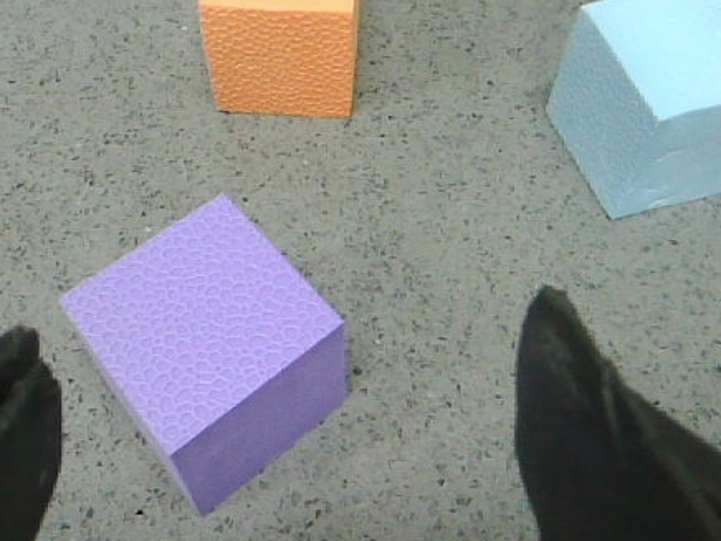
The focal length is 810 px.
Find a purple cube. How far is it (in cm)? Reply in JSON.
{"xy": [207, 341], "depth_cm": 22.6}
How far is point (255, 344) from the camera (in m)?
0.225
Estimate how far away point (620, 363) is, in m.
0.281
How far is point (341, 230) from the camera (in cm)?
31.6
